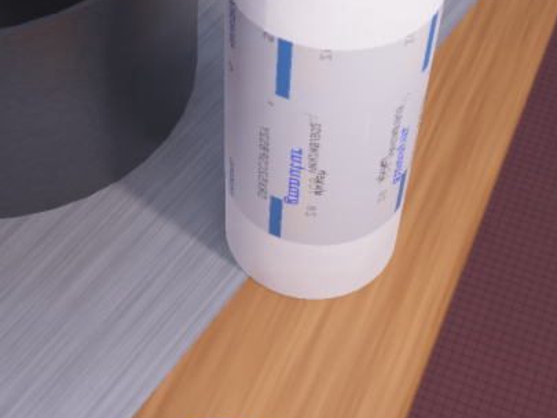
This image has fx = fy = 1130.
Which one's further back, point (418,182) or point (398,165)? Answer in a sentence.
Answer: Comparing point (418,182) with point (398,165), the object at greater depth is point (418,182).
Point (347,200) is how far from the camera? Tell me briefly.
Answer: The camera depth at point (347,200) is 431 millimetres.
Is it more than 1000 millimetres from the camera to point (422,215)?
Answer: no
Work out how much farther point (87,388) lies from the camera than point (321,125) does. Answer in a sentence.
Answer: Measured from the camera, point (87,388) sits behind point (321,125) by 61 millimetres.
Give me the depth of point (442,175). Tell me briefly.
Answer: Along the camera's viewing axis, point (442,175) is 530 millimetres out.
